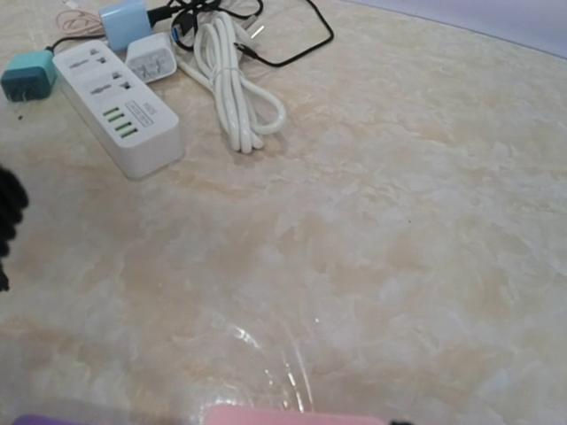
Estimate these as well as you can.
- Quick check: is the white plug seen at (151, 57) too wide for fingers that open to 0.7 in?
- yes
- Horizontally in the image, is the white power strip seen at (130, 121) on the left or the right of the teal adapter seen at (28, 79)?
- right
- From the camera's view, to reach the white plug, which way must the teal adapter travel horizontally?
- right
- On screen, relative to the white power strip, is the white plug up or down?
- up
